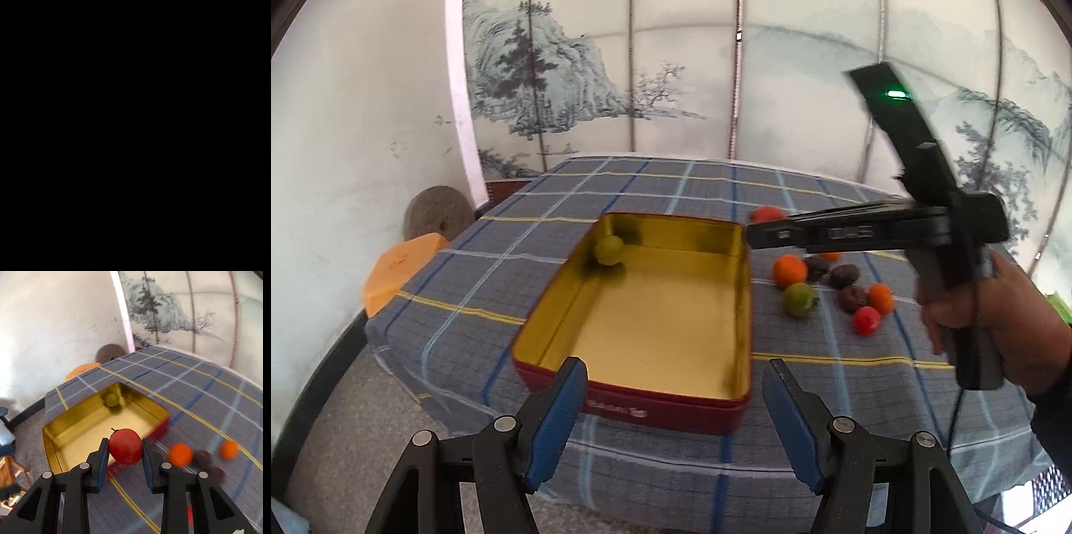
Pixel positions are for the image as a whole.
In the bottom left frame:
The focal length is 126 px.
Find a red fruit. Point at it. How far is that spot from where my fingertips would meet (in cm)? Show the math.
Where the fingertips would meet: pixel (125, 443), depth: about 12.9 cm
Red fruit: pixel (125, 447), depth: about 9.9 cm
Forward = object depth - fingertip depth = 9.9 - 12.9 = -3.0 cm
Right of the fingertips: about 0.0 cm
Down from the fingertips: about -0.6 cm
Total distance = sqrt(forward^2 + right^2 + down^2) = sqrt((-3.0)^2 + 0.0^2 + (-0.6)^2) = 3.1 cm
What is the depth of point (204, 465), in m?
0.16
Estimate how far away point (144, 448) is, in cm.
10.1
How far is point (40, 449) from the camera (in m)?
1.06
